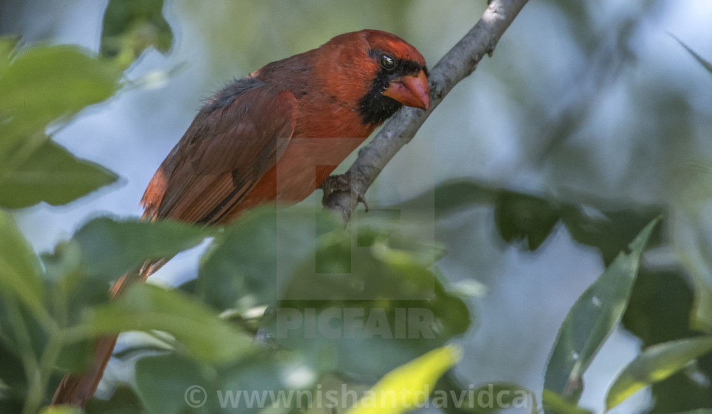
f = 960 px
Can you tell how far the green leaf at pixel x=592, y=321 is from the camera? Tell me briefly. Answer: The estimated depth of the green leaf at pixel x=592, y=321 from the camera is 38 cm.
